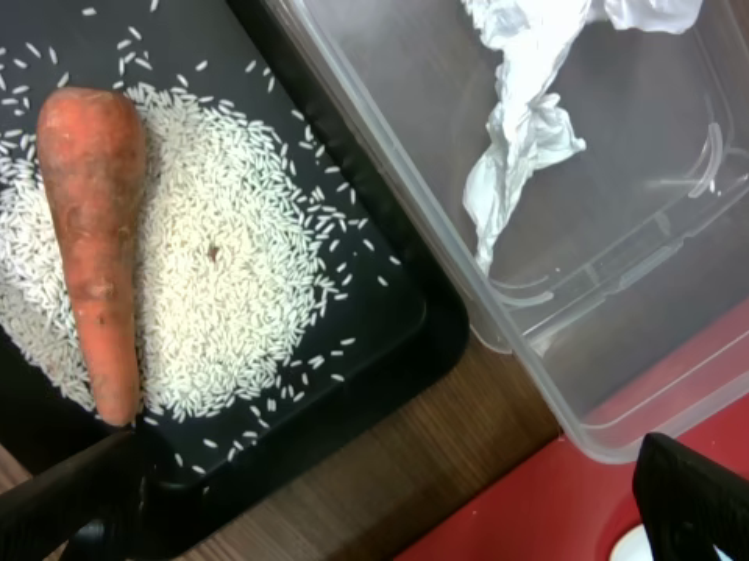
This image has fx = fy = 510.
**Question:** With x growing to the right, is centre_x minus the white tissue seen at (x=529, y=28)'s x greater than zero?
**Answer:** no

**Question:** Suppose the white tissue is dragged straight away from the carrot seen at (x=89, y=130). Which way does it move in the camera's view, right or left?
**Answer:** right

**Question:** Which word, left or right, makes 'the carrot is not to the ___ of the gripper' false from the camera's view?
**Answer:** left

